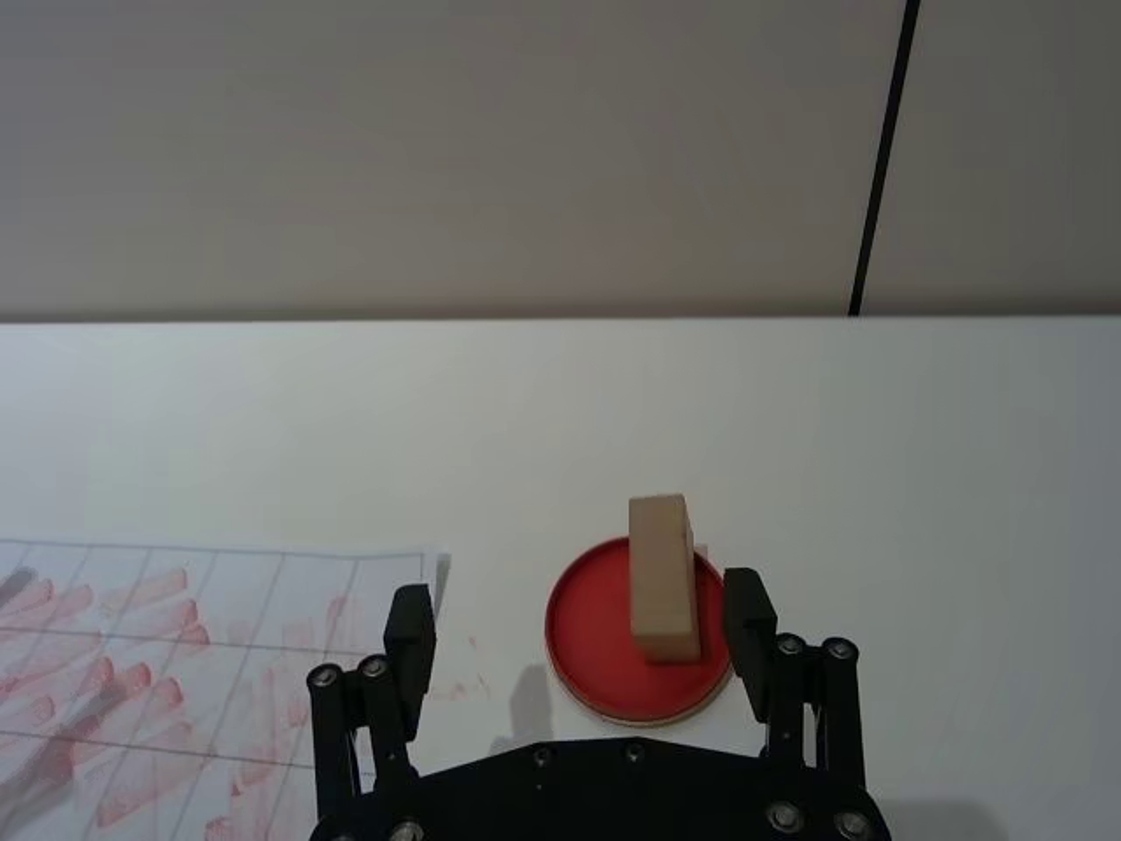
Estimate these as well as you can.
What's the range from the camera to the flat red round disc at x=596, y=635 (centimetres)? I'd estimate 25.5 centimetres.
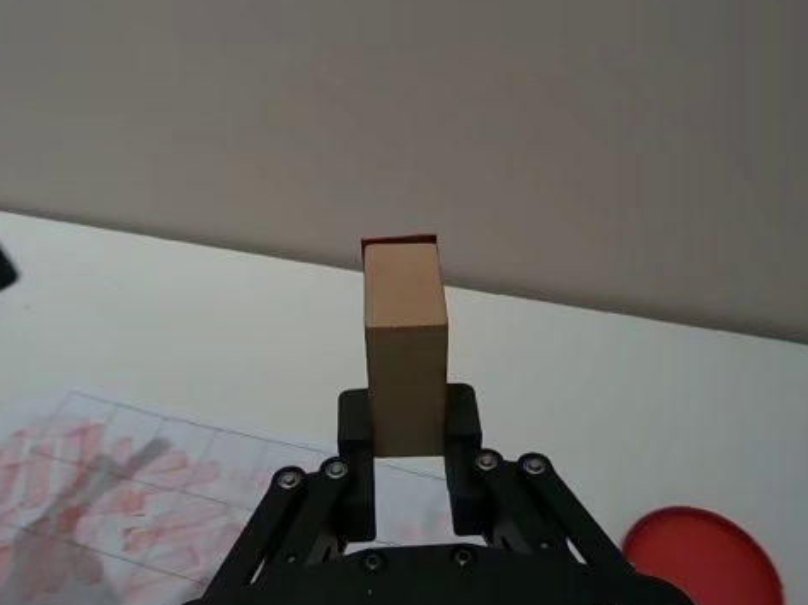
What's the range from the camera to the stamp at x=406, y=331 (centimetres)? I'd estimate 15.0 centimetres.
